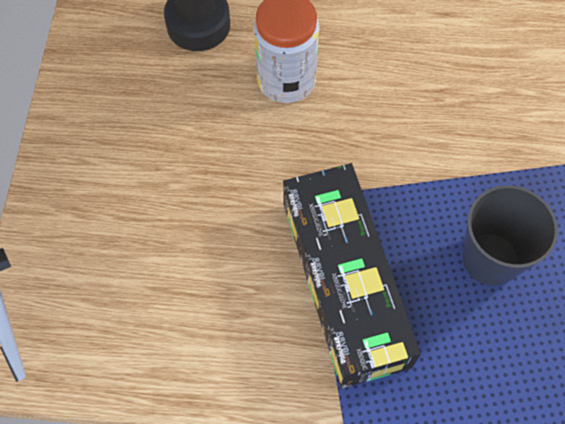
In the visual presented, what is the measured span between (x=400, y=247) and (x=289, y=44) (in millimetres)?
249

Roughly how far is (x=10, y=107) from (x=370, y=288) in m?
1.259

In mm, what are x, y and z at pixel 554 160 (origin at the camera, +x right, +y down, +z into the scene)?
(313, -59, 908)

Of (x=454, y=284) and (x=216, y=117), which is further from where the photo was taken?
(x=216, y=117)

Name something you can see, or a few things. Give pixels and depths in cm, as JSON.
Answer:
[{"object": "jar", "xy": [286, 49], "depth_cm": 84.5}]

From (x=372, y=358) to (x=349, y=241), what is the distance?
12.1 centimetres

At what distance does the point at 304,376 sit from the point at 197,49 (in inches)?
16.49

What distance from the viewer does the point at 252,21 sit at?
99.2 cm

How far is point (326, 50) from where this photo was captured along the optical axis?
0.973 metres

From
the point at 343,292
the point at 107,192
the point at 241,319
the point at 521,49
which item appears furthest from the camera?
the point at 521,49

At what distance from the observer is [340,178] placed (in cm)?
83.0

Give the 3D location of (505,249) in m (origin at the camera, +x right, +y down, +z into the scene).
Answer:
(0.242, 0.041, 0.856)

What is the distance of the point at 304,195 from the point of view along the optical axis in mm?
822

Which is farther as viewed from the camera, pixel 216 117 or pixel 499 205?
pixel 216 117

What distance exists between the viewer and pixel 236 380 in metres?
0.806

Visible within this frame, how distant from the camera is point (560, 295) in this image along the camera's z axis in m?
0.839

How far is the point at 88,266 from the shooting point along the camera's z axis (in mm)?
858

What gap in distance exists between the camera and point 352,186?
0.826 metres
